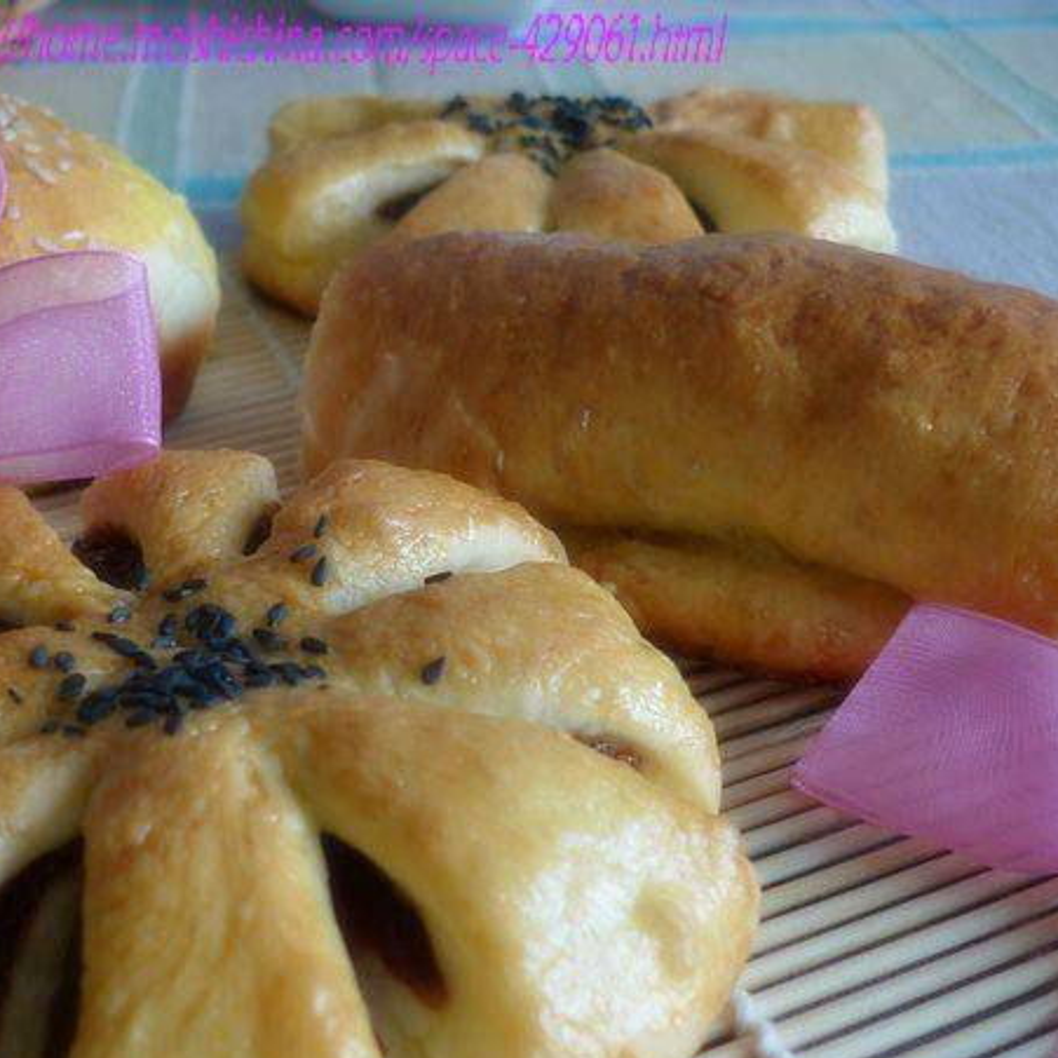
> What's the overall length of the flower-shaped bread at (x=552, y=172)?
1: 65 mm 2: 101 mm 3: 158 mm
2: 101 mm
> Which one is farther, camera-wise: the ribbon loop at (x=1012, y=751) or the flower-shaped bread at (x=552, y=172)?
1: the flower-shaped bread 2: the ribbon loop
1: the flower-shaped bread
